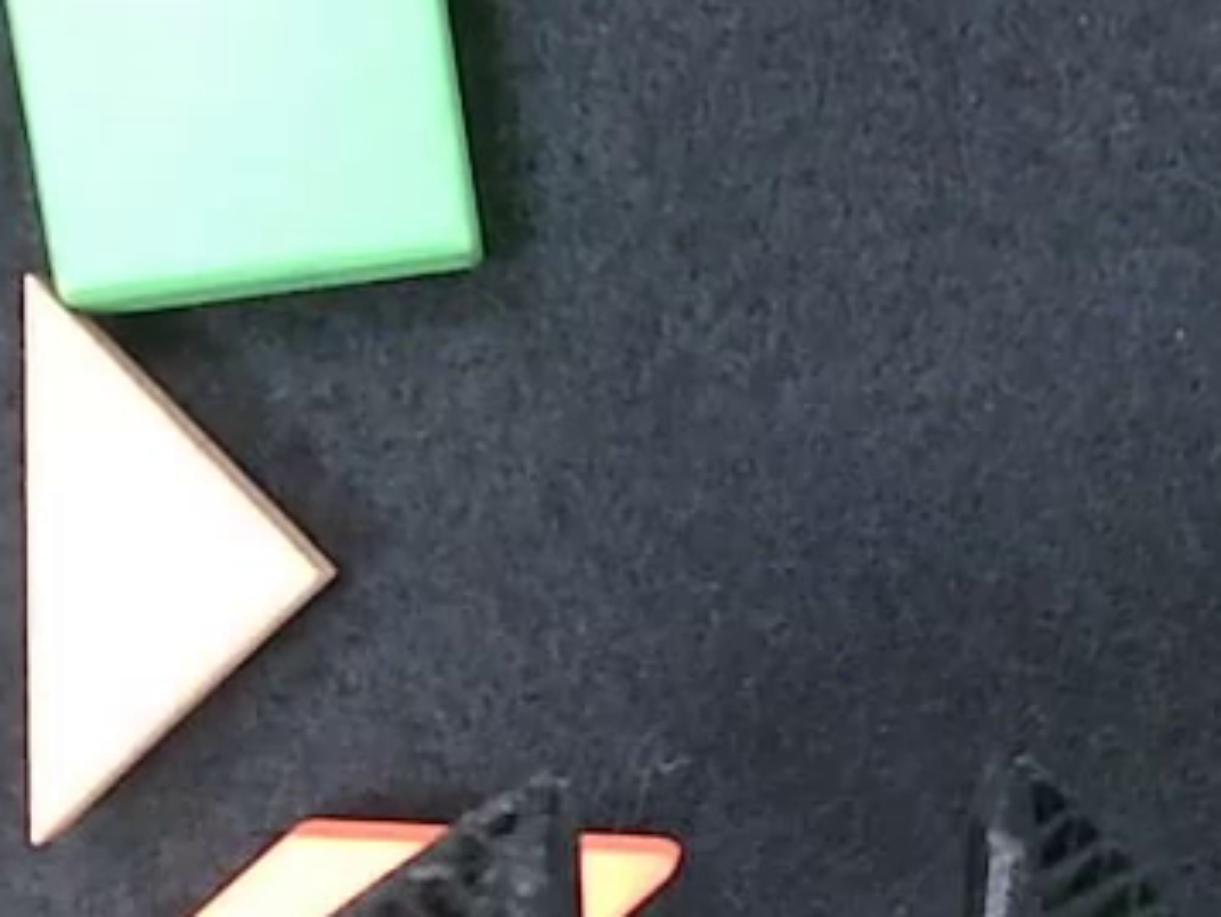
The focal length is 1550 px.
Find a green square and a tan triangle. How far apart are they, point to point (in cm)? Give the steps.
Green square: pixel (224, 8), depth ≈ 13.1 cm
Tan triangle: pixel (169, 566), depth ≈ 13.5 cm
Difference across the image ≈ 4.7 cm
Depth difference = 13.5 - 13.1 = 0.4 cm
Total distance = √(difference across the image² + depth difference²) = √(4.7² + 0.4²) = 4.7 cm
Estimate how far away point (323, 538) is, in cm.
14.3
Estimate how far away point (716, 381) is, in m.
0.145
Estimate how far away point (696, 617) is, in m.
0.146
